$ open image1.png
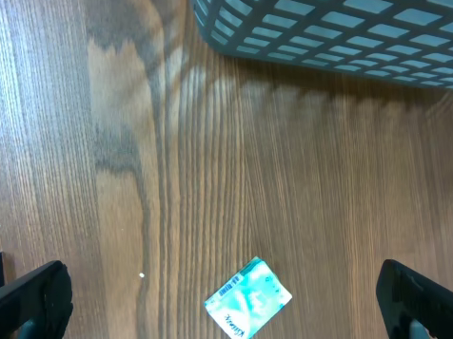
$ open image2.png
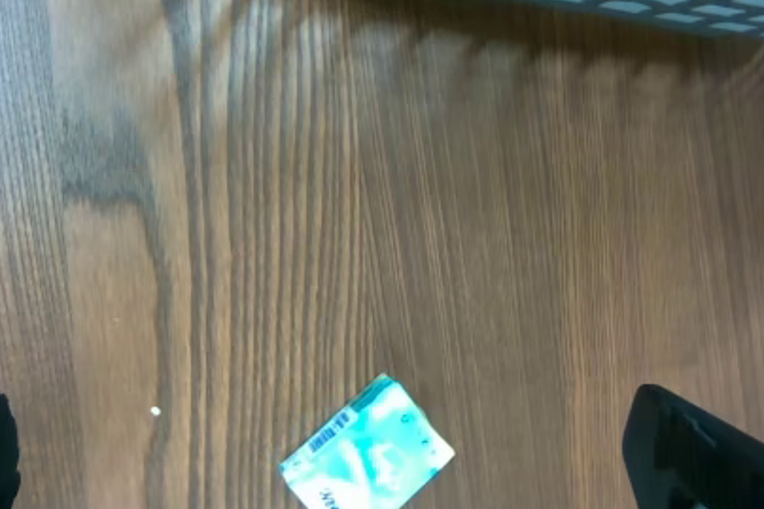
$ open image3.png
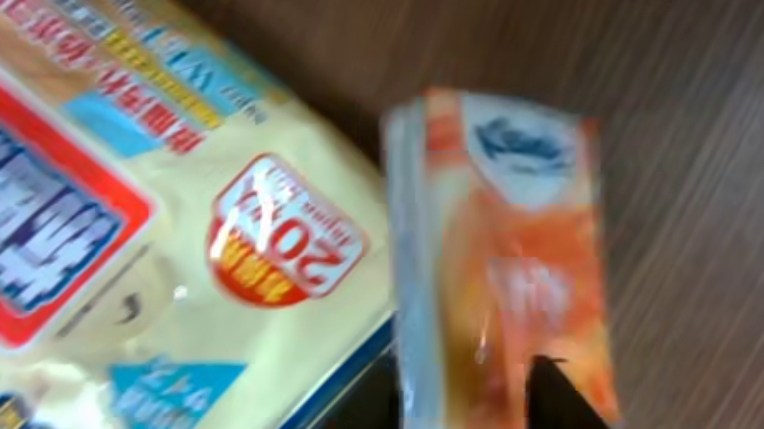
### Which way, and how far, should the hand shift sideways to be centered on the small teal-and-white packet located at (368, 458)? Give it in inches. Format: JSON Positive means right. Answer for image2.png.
{"right_in": 0.9}

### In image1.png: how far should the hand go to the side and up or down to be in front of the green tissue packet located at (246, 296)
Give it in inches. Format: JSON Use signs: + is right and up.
{"right_in": 0.9, "up_in": -7.0}

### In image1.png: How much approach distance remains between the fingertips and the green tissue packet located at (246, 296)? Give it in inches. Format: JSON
{"estimate_in": 5.9}

